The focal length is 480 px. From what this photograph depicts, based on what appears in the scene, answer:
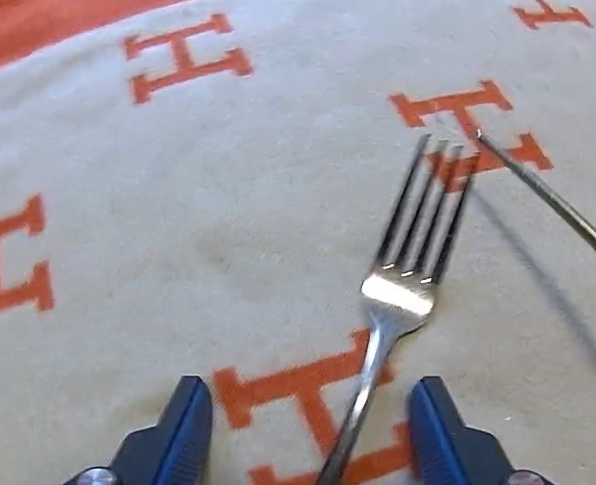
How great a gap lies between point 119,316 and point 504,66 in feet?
0.57

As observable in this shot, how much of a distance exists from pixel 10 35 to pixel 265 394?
0.22 metres

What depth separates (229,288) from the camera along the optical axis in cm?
13.9

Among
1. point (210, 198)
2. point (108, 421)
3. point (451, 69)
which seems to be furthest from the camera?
point (451, 69)

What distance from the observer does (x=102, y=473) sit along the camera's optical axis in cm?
7.6

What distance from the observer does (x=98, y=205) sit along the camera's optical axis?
0.15m

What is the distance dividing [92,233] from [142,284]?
27mm

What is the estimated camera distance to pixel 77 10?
0.668 feet

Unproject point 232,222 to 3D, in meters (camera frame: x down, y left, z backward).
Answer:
(-0.006, 0.020, -0.149)

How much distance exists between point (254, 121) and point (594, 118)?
0.453 feet

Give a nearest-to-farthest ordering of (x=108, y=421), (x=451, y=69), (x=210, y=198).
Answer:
(x=108, y=421) → (x=210, y=198) → (x=451, y=69)

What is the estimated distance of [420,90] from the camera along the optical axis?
17.2 cm

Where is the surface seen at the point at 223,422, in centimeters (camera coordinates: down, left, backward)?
(4.8, 2.0, -12.2)

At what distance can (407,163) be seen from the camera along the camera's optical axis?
157 mm

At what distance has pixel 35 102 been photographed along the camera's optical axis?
176mm

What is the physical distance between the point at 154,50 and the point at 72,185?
6.9 centimetres

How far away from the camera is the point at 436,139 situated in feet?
0.53

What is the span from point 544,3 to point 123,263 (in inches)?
9.04

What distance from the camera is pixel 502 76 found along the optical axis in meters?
0.18

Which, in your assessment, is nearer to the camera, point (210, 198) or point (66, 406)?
point (66, 406)

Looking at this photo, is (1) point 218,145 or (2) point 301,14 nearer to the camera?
(1) point 218,145

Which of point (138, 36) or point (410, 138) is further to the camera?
point (138, 36)

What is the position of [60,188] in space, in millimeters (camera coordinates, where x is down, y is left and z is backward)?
(-20, 84, -157)
